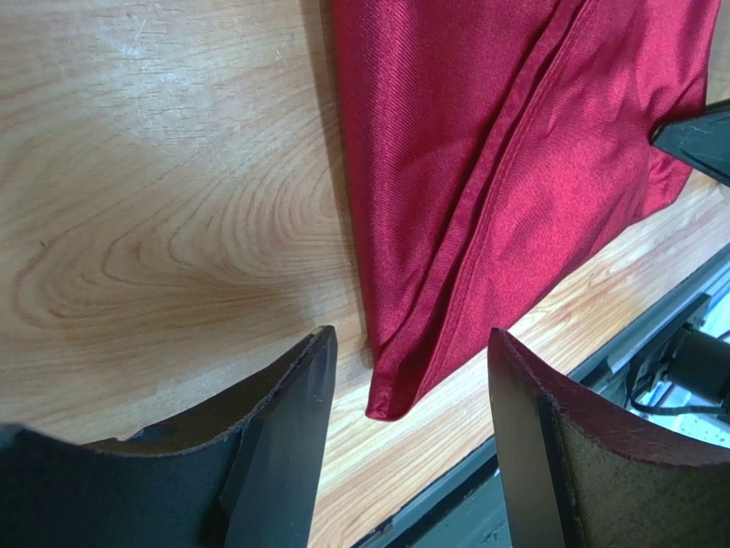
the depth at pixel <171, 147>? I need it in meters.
0.109
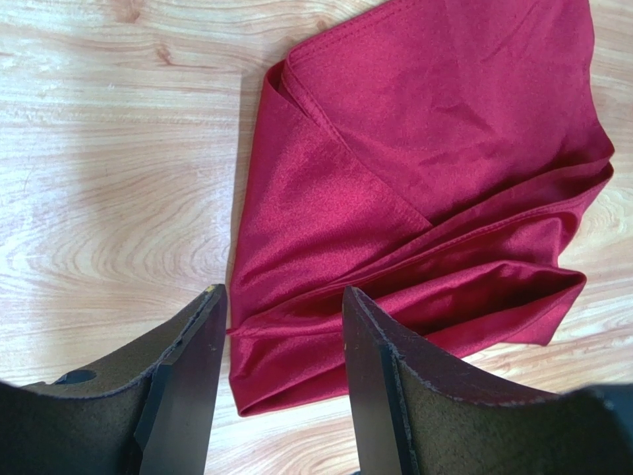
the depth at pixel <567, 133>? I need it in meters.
0.313
